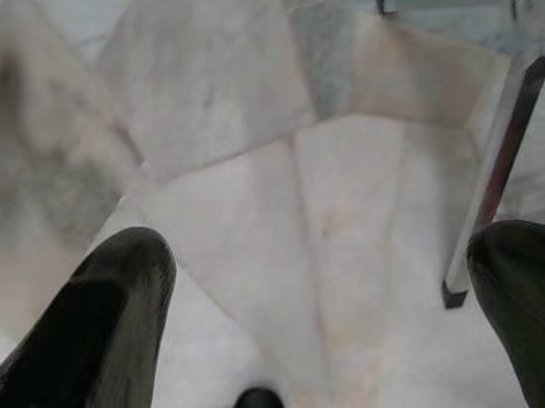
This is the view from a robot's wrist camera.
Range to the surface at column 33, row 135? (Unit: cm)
roughly 69.9 cm
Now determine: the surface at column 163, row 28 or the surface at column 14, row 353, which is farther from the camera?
the surface at column 163, row 28
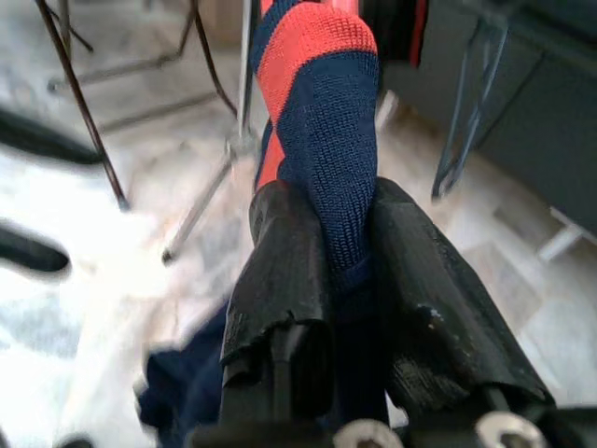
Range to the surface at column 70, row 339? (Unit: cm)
roughly 85.1 cm
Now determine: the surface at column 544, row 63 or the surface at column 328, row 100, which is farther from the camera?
the surface at column 544, row 63
